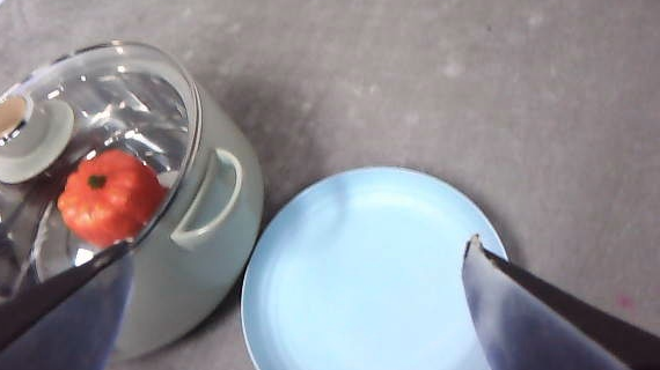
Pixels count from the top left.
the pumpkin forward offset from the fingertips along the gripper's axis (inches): 9.7
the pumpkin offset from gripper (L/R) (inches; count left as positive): +5.8
